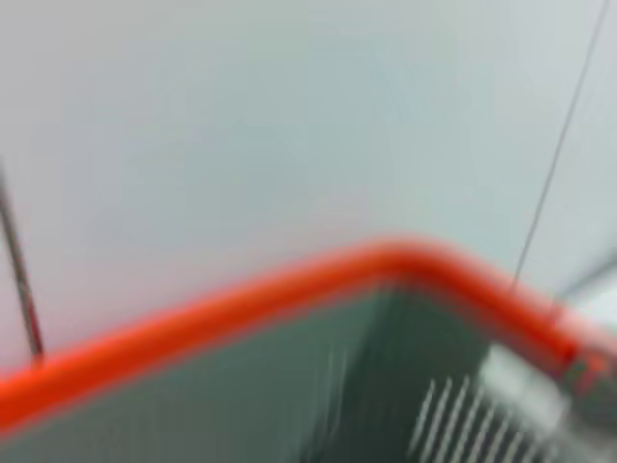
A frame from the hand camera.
I want to know how far the spot at pixel column 377, row 317 is from the camera.
14.5 inches

Work out which of the spot at pixel column 83, row 122 and the spot at pixel column 142, row 328 is closer to the camera.
The spot at pixel column 83, row 122

What's the depth to the spot at pixel column 213, row 172?
10.6 inches

More than 20 inches between the camera and the spot at pixel column 537, row 314?
No

How much distance lies between the spot at pixel column 213, row 172 and the spot at pixel column 319, row 108, point to point?
2.4 inches

Could you estimate how far the spot at pixel column 319, row 108 is from the camera?
11.3 inches

Judging from the image, how far is the spot at pixel column 537, row 314 from the spot at pixel column 83, row 122?
9.8 inches

